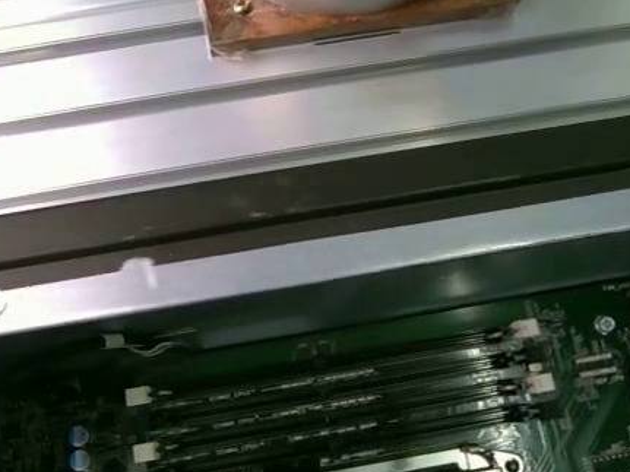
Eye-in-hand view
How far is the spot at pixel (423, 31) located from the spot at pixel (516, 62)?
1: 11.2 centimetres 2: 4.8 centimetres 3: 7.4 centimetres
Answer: 2
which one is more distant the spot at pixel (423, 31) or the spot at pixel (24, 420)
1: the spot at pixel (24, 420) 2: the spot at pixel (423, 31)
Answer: 2
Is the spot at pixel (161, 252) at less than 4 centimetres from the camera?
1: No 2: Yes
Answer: 1
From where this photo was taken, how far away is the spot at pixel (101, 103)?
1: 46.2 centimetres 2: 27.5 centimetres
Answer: 2
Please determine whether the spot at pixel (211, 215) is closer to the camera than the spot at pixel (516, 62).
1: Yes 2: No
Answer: 1
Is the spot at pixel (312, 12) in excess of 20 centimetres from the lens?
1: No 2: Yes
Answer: 2
